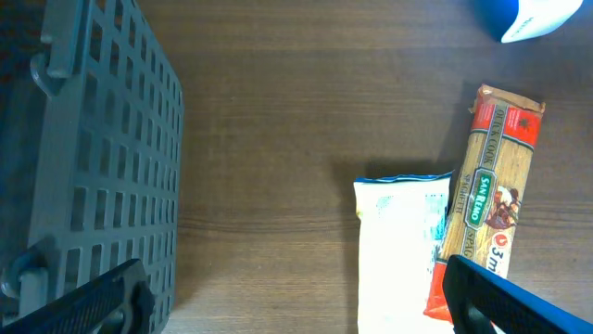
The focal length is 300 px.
Q: How deep is the white packet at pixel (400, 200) relative to the fingertips, in the gripper's pointing direction?
A: approx. 25.5 cm
Q: Tell me whether the jaws would still fall short of the dark grey basket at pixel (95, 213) once pushed 18 cm along their axis. Answer yes or no.
A: no
Q: Right or left: which way to slide the gripper toward the dark grey basket?
A: left
Q: Left of the end effector or right of it, where's the white packet?
A: right
